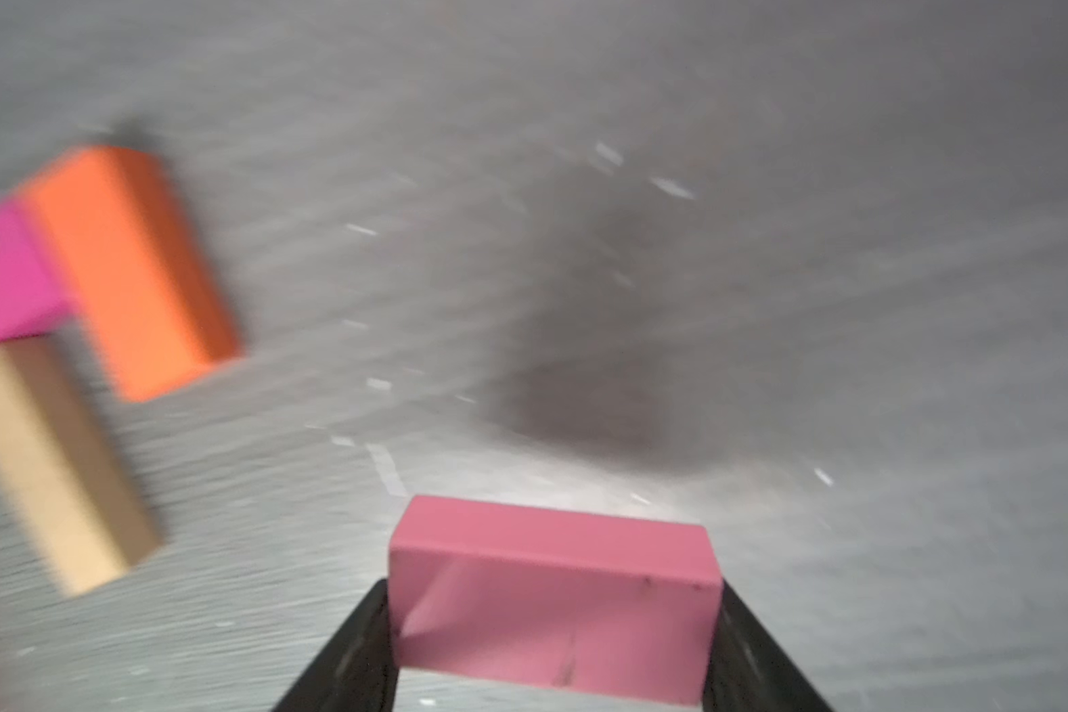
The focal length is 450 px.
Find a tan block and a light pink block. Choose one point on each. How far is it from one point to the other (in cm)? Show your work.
Tan block: at (14, 397), depth ≈ 13.2 cm
Light pink block: at (542, 597), depth ≈ 7.9 cm
Offset in the image plane ≈ 15.8 cm
Depth offset = 13.2 - 7.9 = 5.3 cm
Straight-line distance = sqrt(offset in the image plane^2 + depth offset^2) = sqrt(15.8^2 + 5.3^2) = 16.7 cm
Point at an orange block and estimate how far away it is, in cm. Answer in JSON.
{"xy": [99, 203], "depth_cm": 11.8}
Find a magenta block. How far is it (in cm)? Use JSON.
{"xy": [23, 298], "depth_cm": 12.6}
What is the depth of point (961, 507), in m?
0.115
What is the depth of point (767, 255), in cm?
11.2
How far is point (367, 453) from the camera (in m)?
0.136
